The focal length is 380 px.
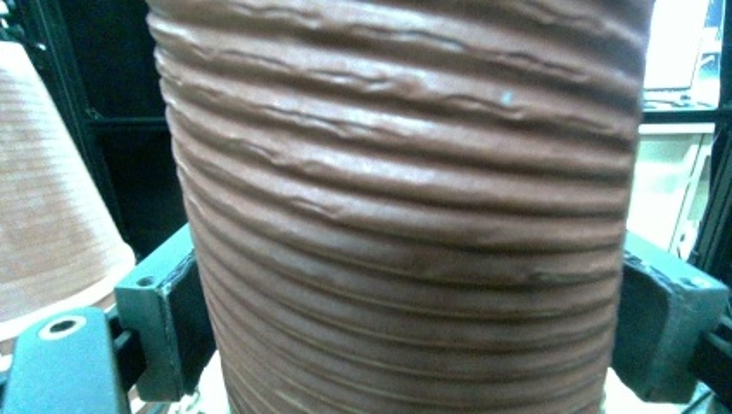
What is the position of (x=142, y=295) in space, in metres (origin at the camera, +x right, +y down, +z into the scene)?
(-0.040, 0.016, 0.067)

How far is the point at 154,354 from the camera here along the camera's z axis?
0.071 m

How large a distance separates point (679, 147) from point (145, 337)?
1804 millimetres

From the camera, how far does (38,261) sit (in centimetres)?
15.4

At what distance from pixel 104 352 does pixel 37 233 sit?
135 mm

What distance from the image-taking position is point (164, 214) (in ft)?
4.705

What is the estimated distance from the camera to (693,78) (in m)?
1.571

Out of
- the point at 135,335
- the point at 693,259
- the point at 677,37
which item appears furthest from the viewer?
the point at 677,37

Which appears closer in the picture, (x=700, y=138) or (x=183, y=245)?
(x=183, y=245)

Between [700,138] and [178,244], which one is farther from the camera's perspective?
[700,138]

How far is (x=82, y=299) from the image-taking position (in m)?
0.167

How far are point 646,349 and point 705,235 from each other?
1.456 metres

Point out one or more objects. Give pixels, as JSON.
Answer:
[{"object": "corrugated wall", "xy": [406, 214]}]

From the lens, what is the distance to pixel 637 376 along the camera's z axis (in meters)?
0.076

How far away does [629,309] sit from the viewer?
0.247ft

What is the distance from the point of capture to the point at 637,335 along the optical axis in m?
0.075

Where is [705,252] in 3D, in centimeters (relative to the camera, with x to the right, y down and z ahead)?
(104.2, 14.1, 114.0)
